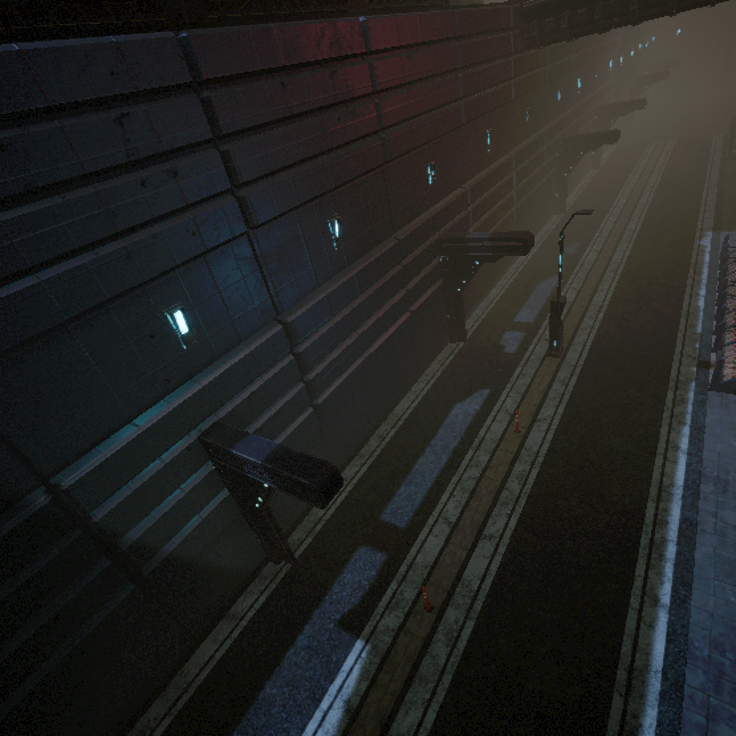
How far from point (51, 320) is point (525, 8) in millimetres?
23469

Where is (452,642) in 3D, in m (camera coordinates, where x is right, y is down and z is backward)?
(1.91, 6.17, -9.34)

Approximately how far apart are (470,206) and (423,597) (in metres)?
16.3

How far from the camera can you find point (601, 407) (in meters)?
14.3

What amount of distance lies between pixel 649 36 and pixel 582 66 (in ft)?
121

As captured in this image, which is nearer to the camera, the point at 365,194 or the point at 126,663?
the point at 126,663

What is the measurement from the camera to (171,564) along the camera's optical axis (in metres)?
9.40

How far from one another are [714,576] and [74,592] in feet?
43.7

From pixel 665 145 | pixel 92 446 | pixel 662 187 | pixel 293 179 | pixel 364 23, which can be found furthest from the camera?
pixel 665 145

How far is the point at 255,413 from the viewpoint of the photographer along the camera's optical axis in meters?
10.7

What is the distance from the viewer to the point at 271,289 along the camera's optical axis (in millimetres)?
10807

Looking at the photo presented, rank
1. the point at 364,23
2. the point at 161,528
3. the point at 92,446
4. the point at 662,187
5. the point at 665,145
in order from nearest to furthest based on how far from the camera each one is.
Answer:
1. the point at 92,446
2. the point at 161,528
3. the point at 364,23
4. the point at 662,187
5. the point at 665,145

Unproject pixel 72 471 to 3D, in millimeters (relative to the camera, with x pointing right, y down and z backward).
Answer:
(-5339, 1880, -7647)

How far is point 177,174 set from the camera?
8211mm

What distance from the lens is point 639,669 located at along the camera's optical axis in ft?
27.0

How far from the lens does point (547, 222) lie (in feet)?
98.8

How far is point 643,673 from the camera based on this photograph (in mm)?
8173

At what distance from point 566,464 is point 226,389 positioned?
10.0 metres

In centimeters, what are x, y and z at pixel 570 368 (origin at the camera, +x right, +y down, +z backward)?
(785, 2, -1637)

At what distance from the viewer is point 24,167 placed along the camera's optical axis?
6361 mm

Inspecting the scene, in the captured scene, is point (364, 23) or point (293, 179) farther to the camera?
point (364, 23)

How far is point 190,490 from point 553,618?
340 inches

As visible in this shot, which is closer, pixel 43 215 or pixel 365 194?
pixel 43 215
